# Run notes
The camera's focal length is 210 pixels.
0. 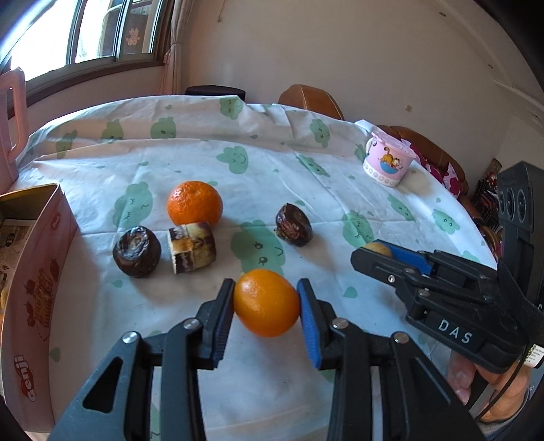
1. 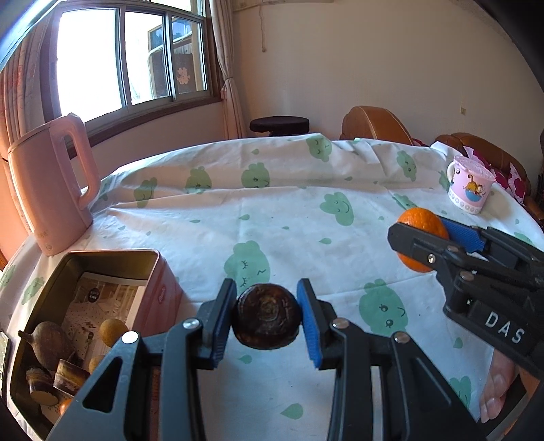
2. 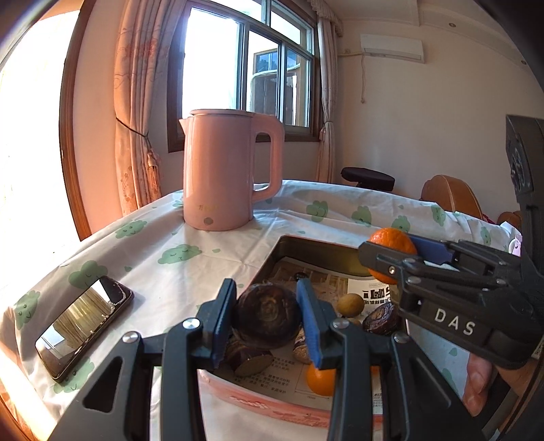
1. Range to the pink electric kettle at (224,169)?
~13.1 inches
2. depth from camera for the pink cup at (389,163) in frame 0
~12.7 inches
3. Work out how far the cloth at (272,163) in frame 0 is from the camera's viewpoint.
~11.0 inches
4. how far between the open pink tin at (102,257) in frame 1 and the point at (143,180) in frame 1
~7.7 inches
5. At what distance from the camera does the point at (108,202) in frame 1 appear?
~12.0 inches
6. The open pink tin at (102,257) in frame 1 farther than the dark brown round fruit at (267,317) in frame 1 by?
~2.6 inches
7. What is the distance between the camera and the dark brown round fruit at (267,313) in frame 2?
~3.8 inches
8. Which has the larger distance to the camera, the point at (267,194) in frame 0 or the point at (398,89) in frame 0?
the point at (398,89) in frame 0
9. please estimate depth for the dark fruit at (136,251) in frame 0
~4.7 inches
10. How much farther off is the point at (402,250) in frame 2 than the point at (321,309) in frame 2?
~1.6 inches
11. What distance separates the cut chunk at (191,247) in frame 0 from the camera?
~5.0 inches
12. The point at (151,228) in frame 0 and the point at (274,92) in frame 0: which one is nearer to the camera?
the point at (151,228) in frame 0
